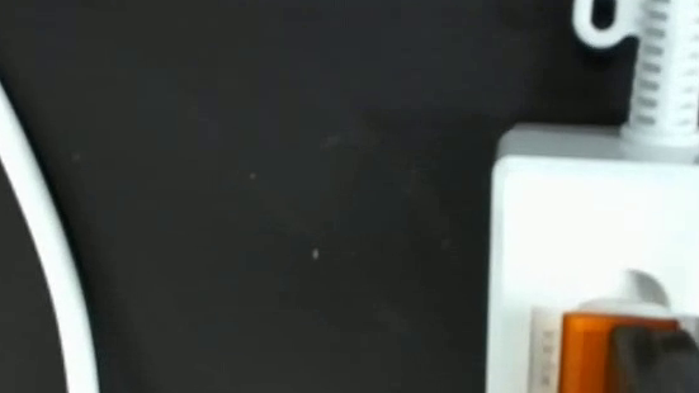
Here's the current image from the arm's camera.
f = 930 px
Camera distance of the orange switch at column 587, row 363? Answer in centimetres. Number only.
16.5
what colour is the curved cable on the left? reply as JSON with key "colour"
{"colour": "white"}
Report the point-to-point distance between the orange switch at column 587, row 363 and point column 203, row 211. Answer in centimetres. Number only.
9.7
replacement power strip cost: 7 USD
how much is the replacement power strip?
7 USD
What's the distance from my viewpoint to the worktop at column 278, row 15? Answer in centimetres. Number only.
20.4
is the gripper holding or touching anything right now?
No grip is clearly visible, so I can't tell that it's holding or touching anything.
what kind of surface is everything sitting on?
Plain dark surface with a few specks
